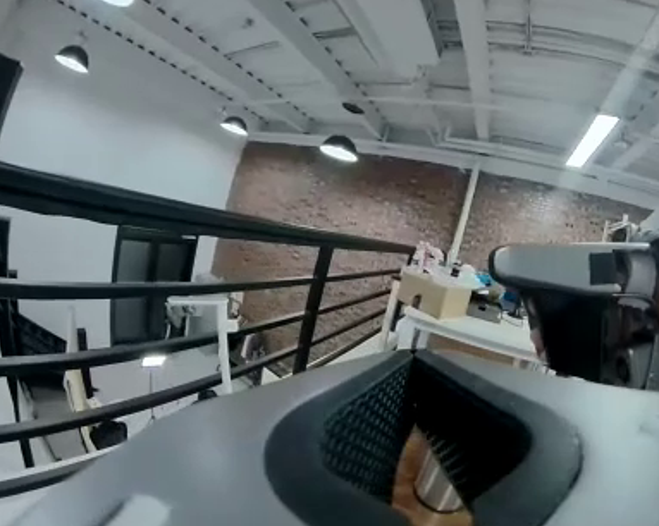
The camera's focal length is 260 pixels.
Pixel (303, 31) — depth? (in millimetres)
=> 2293 mm.
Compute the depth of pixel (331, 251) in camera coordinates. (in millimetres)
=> 1294 mm.
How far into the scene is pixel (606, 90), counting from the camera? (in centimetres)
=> 123.5 cm.
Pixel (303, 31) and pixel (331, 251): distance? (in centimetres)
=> 267.5 cm.
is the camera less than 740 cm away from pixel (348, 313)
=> Yes.
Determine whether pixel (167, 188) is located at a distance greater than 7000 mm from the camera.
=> No.
